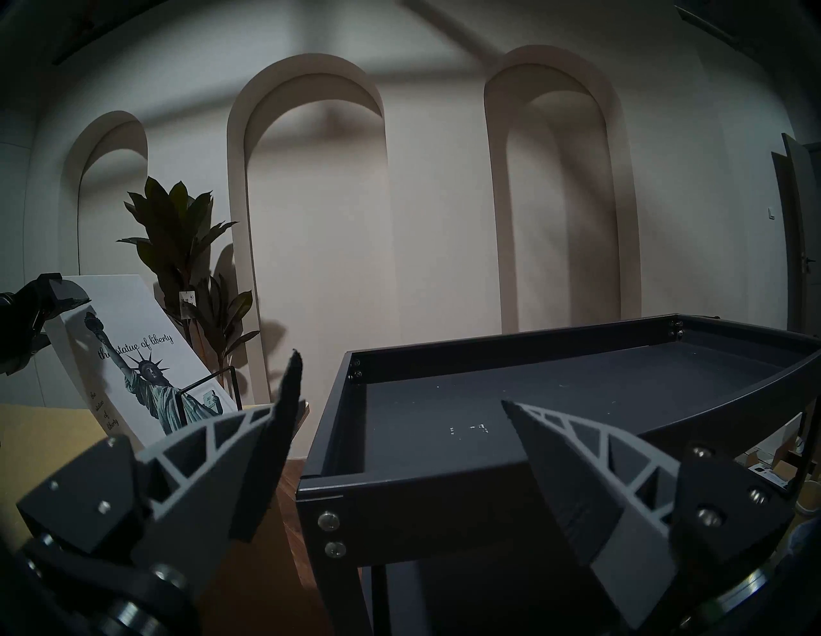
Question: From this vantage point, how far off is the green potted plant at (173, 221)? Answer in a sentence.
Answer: The image puts the green potted plant at (173, 221) at a depth of 1191 mm.

